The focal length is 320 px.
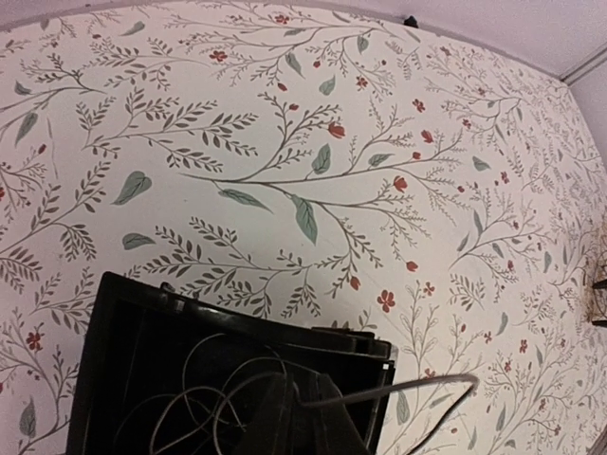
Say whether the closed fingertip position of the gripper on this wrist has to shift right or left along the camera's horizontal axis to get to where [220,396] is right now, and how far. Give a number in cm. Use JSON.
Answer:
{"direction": "left", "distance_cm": 5.2}

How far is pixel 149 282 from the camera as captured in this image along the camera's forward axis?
0.20 meters

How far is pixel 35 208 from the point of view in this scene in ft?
0.59

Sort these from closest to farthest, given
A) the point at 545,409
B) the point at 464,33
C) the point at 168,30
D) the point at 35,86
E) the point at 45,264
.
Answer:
the point at 45,264 → the point at 35,86 → the point at 168,30 → the point at 545,409 → the point at 464,33

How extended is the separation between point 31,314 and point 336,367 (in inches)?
8.47

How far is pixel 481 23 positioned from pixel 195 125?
1.591 feet

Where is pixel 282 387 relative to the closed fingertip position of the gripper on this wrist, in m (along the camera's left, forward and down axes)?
(0.005, -0.012, -0.006)

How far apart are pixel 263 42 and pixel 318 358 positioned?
0.28 metres

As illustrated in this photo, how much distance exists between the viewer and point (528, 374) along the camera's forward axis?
27.5cm

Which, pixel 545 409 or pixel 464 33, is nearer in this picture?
pixel 545 409

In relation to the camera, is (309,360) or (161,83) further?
(161,83)

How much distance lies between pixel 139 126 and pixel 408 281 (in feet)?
0.82

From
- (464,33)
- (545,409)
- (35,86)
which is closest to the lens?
(35,86)

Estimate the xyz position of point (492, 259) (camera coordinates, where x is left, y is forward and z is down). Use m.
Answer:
(-0.200, 0.295, 0.038)

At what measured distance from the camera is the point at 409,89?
323 millimetres

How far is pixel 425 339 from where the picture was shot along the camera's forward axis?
0.809ft

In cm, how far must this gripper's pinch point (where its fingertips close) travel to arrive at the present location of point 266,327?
4.6

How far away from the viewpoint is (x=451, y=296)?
267mm

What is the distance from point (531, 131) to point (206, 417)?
0.55 m

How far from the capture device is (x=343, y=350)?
145 millimetres

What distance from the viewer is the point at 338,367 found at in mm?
205

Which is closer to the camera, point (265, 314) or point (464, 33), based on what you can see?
point (265, 314)

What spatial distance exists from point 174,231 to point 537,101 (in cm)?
60.4

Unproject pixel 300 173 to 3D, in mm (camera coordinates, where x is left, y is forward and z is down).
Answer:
(0, 251, -38)

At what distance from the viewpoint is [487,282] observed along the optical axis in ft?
0.93

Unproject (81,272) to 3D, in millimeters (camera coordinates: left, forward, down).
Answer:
(148, 182, 33)

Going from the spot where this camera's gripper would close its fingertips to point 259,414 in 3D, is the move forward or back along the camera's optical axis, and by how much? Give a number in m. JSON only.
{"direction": "back", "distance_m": 0.025}
